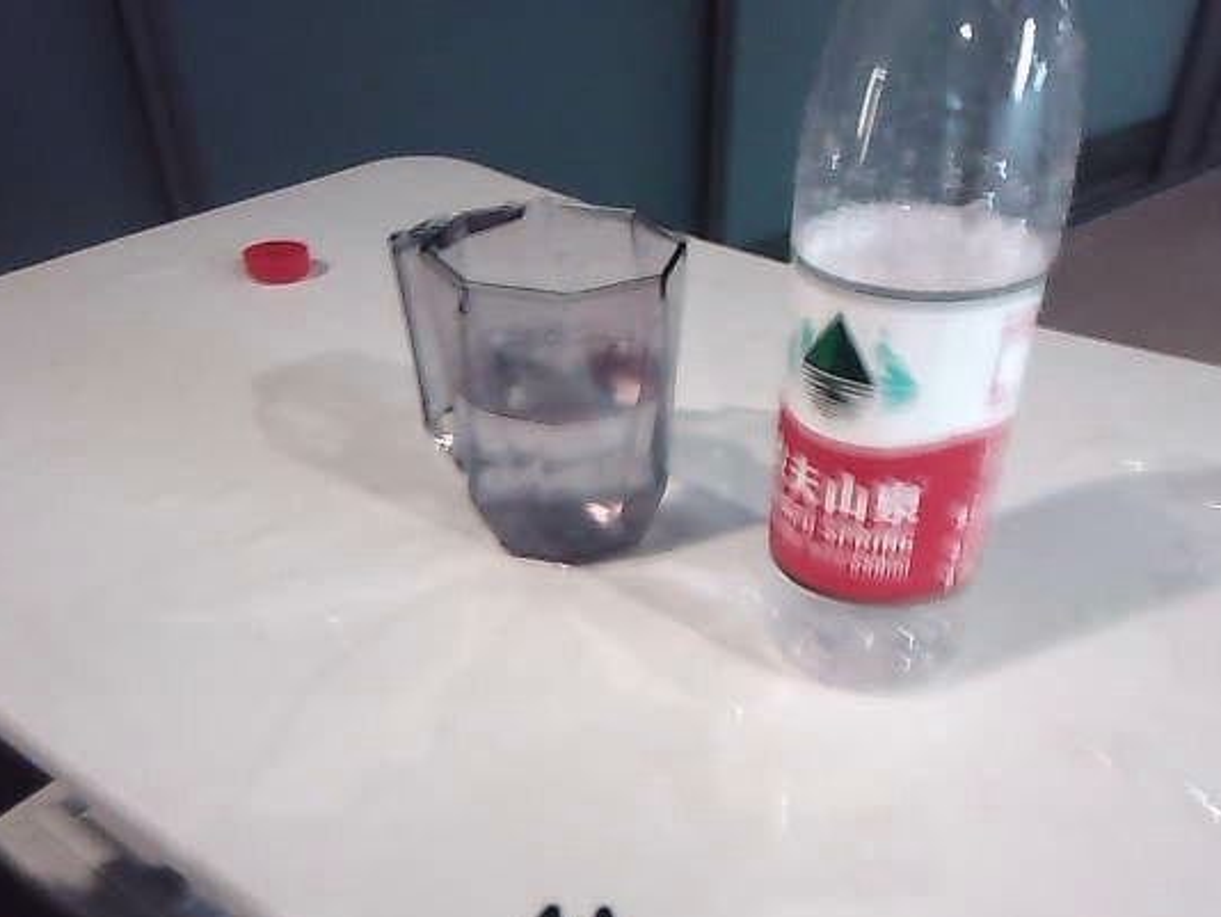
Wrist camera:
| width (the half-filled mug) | 9 centimeters. |
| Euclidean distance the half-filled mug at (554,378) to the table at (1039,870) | 19 centimeters. |
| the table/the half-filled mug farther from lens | The half-filled mug. |
